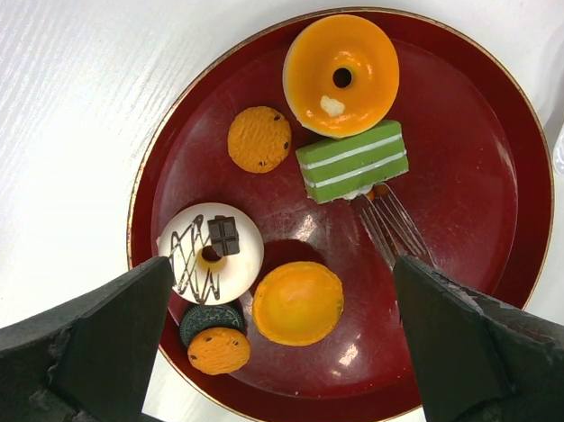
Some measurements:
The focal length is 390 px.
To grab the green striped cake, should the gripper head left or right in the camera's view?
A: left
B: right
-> B: right
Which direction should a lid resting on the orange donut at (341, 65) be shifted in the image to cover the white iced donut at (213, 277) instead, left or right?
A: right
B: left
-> B: left
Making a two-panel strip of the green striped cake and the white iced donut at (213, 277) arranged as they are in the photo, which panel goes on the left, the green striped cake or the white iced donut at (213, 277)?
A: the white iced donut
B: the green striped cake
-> A: the white iced donut
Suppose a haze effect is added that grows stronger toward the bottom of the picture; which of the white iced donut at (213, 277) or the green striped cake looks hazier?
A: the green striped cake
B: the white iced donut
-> B: the white iced donut
